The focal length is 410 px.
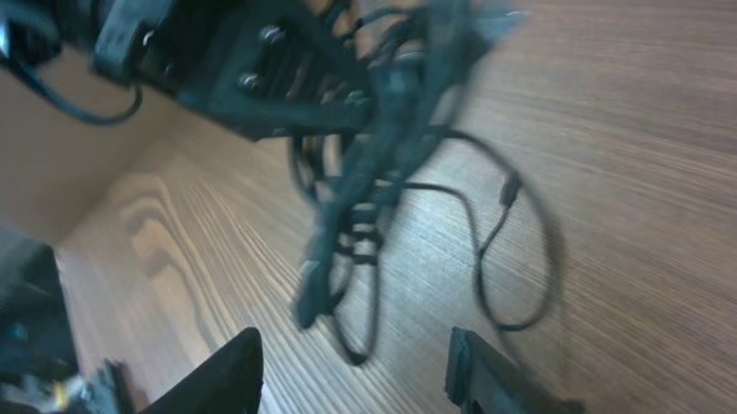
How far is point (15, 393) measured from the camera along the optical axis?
182.6 centimetres

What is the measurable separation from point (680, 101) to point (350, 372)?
346 mm

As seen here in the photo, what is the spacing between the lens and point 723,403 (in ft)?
0.745

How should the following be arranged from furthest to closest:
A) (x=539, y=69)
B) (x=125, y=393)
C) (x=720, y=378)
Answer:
(x=125, y=393) > (x=539, y=69) > (x=720, y=378)

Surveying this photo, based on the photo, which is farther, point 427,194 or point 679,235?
point 427,194

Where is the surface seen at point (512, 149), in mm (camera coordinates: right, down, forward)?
(133, -53, 374)

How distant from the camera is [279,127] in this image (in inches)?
6.82

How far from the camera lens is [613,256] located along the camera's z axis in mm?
289

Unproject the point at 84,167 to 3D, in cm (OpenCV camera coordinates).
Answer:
(-52.1, -7.3, 72.2)

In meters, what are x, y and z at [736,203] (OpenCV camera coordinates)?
(0.244, -0.003, 0.270)

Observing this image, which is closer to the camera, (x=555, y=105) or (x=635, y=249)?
(x=635, y=249)

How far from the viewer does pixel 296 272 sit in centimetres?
42.7

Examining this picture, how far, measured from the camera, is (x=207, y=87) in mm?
158

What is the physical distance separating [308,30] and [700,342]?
0.926 ft

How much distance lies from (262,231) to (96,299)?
317 millimetres

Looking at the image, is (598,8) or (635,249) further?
(598,8)

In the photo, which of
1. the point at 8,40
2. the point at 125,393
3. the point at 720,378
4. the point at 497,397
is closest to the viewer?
the point at 497,397

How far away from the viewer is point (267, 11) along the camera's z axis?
0.158 meters

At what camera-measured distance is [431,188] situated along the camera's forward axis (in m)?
0.398

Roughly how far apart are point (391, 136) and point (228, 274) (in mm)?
375

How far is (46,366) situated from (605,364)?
7.595ft

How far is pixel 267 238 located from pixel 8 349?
2.032 metres

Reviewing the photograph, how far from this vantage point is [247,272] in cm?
46.3
